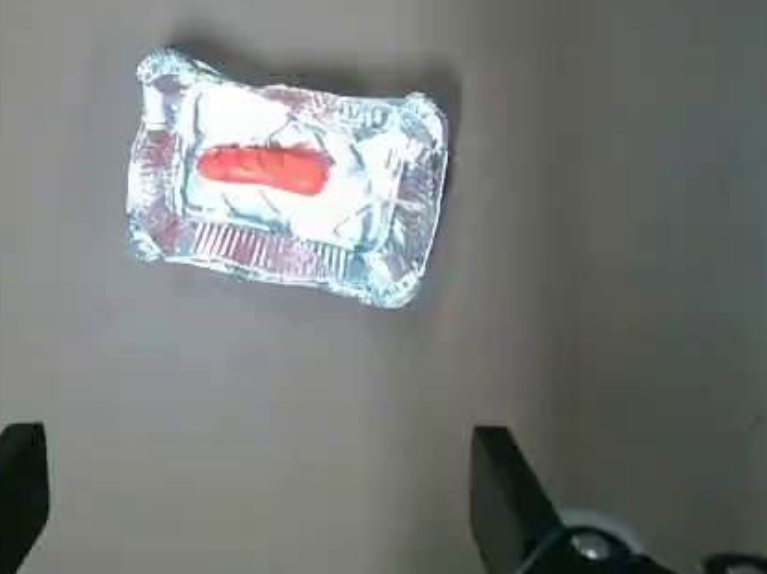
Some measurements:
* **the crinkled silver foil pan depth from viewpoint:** 21.0 in
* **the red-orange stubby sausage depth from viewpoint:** 20.8 in
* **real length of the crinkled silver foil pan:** 8.7 in
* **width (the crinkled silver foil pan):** 5.6 in
